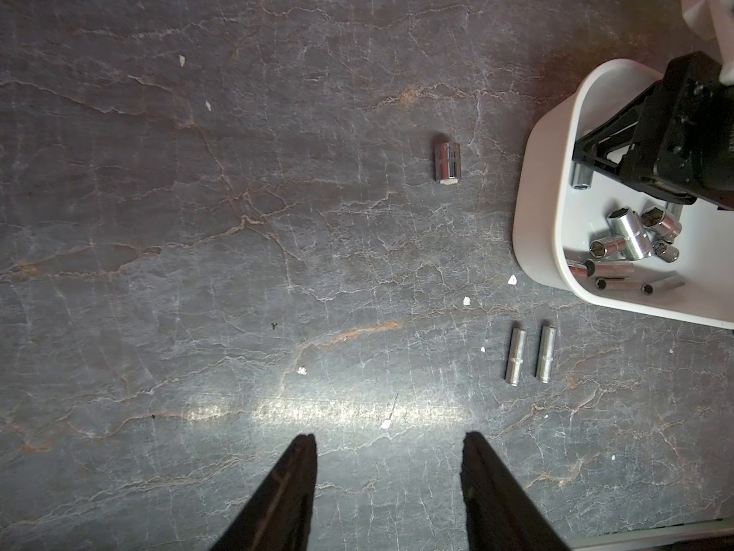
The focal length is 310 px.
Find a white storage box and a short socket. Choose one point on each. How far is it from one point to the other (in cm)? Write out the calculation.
White storage box: at (729, 244), depth ≈ 30.1 cm
Short socket: at (625, 222), depth ≈ 28.5 cm
Offset across the image ≈ 11.5 cm
Depth offset = 30.1 − 28.5 = 1.6 cm
Total distance = √(offset across the image² + depth offset²) = √(11.5² + 1.6²) = 11.6 cm
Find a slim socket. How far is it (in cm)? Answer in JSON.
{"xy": [518, 337], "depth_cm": 27.1}
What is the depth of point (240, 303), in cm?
21.6
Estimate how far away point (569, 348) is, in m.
0.298
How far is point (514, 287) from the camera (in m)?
0.277
